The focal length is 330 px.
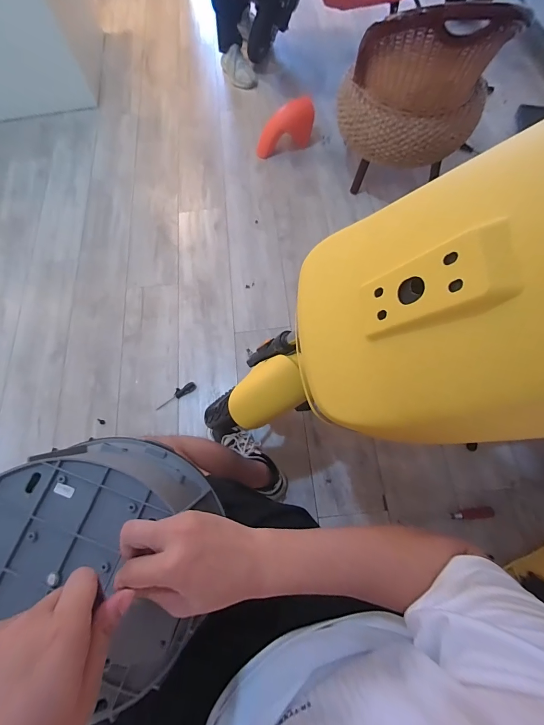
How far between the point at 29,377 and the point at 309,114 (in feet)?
4.84

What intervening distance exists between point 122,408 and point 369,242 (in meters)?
0.96

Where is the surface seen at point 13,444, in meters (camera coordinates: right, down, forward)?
(-0.802, 0.254, 1.014)

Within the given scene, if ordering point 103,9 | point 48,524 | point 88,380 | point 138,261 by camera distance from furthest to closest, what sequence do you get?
point 103,9 > point 138,261 > point 88,380 > point 48,524

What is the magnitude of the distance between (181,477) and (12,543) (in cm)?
17.7

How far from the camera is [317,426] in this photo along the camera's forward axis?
3.369 ft

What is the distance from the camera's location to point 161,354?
1130 millimetres

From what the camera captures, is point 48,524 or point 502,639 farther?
point 48,524

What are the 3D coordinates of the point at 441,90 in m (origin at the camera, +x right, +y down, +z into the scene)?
(0.502, -0.803, 0.975)

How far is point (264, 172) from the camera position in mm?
1416

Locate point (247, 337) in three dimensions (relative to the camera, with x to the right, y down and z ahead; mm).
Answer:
(-84, -87, 1148)

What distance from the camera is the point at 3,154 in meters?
1.47

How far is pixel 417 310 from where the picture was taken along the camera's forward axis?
0.31 metres

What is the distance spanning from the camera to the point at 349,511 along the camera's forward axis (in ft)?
3.09

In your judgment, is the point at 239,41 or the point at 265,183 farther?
the point at 239,41

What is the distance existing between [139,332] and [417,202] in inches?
40.59

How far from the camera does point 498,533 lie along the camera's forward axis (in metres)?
0.92

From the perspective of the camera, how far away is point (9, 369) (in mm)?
1114

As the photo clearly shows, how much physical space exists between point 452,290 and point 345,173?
1357 millimetres

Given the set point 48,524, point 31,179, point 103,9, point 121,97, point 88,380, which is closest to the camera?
point 48,524

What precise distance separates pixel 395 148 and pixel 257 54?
3.435 ft

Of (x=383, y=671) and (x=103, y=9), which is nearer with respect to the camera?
(x=383, y=671)

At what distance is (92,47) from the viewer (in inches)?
68.22
